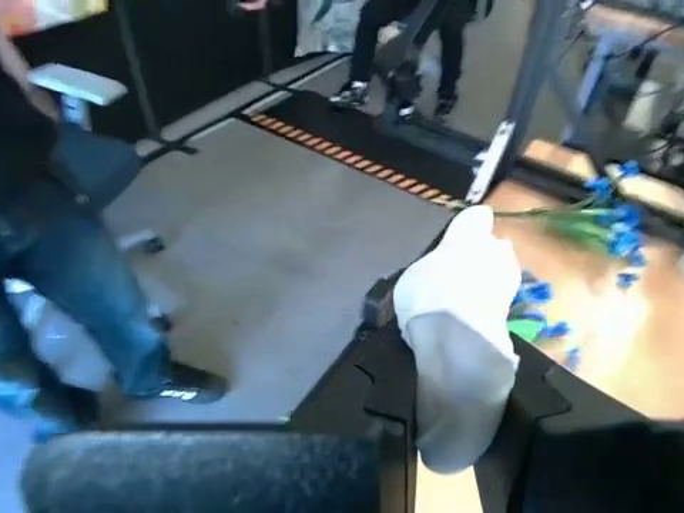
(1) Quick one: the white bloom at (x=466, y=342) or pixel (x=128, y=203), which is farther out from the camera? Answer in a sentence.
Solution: It's pixel (x=128, y=203).
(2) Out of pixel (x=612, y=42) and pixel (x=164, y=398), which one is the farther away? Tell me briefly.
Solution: Farther: pixel (x=612, y=42)
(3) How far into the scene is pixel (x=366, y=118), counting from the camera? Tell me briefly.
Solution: Around 2.70 m.
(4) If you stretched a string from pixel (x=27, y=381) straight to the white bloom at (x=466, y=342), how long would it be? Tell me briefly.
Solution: About 1.20 m, straight-line.
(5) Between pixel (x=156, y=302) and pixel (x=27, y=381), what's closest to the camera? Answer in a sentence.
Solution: It's pixel (x=27, y=381).
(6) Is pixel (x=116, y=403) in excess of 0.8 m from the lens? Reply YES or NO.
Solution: YES.
